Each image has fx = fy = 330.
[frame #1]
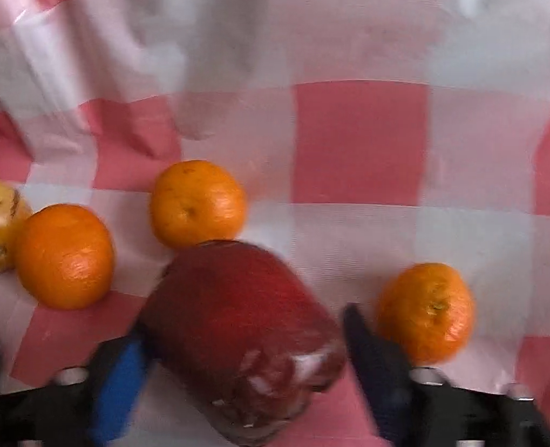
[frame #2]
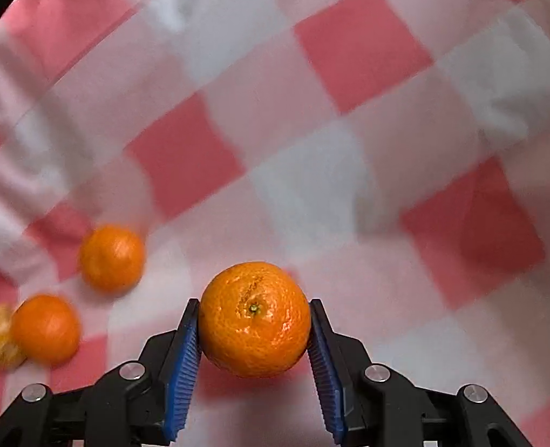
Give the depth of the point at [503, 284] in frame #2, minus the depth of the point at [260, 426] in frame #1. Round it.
0.05 m.
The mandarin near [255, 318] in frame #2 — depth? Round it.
Approximately 0.09 m.
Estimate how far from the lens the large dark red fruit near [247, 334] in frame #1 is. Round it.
Approximately 0.08 m.
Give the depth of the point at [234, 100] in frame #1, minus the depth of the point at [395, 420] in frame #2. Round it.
0.06 m.
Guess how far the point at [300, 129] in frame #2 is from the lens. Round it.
Approximately 0.16 m.
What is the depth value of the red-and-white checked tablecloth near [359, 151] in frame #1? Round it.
Approximately 0.12 m.
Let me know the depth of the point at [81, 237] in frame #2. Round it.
Approximately 0.20 m.
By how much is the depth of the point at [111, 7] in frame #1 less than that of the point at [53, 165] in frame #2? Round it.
0.07 m.
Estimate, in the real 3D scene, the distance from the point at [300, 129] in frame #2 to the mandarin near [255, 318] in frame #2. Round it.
Approximately 0.10 m.
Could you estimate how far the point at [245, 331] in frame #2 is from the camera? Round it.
Approximately 0.09 m.
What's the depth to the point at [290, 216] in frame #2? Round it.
Approximately 0.17 m.
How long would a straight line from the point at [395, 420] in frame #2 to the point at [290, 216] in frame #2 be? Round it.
Approximately 0.12 m.
